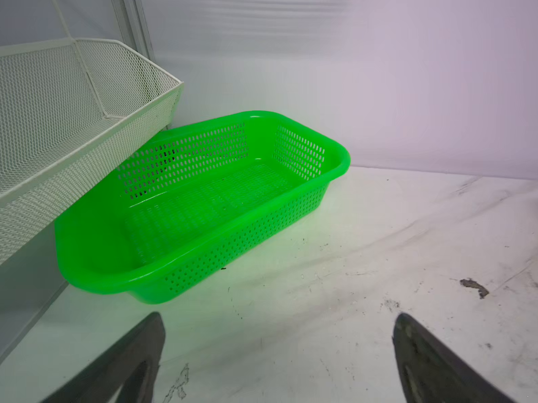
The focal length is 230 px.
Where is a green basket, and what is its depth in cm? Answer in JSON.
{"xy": [225, 178], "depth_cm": 46.0}
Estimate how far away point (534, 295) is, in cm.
29.5
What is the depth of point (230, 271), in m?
0.31
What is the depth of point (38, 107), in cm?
25.7
